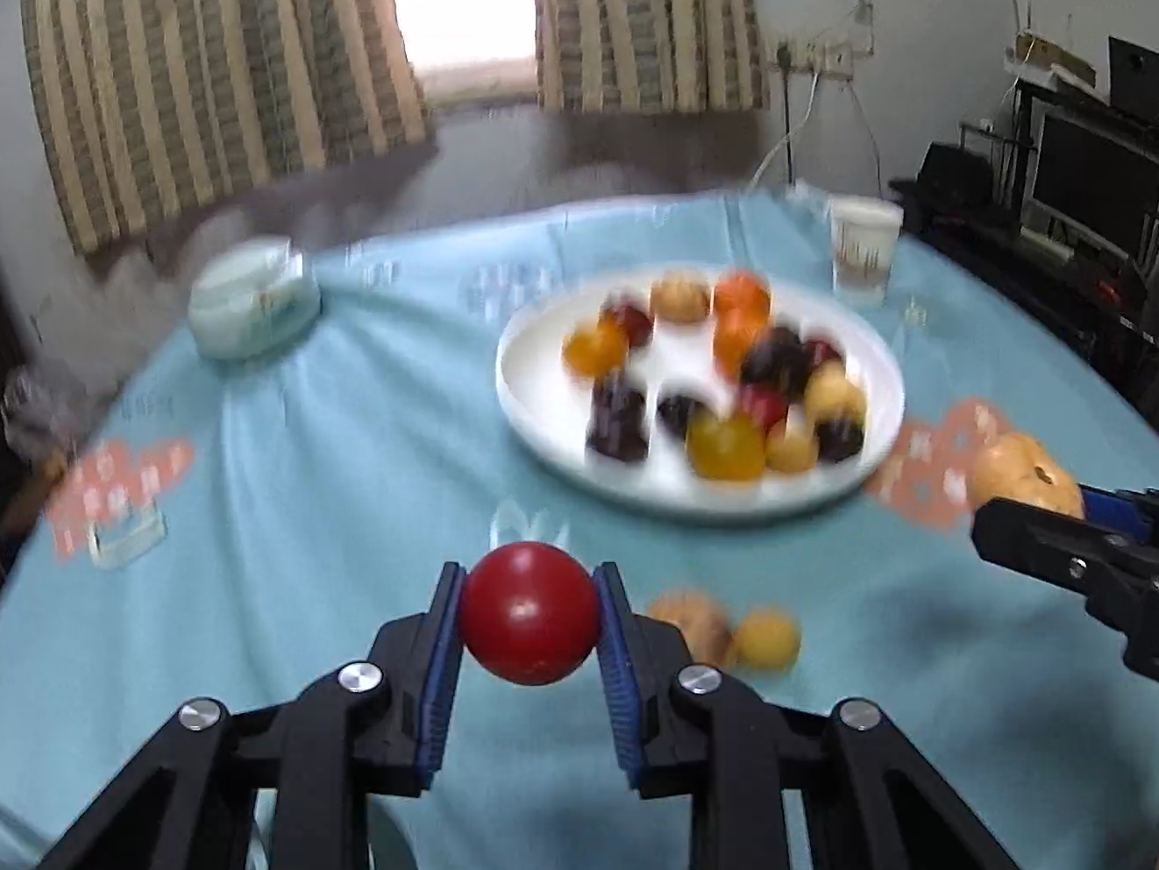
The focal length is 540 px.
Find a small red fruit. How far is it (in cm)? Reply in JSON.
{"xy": [529, 604], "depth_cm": 9.9}
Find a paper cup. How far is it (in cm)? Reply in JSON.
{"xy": [865, 224], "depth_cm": 36.0}
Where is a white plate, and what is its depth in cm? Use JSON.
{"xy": [543, 402], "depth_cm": 32.6}
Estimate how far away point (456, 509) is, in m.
0.282
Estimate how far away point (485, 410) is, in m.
0.341
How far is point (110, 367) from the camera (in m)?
1.091
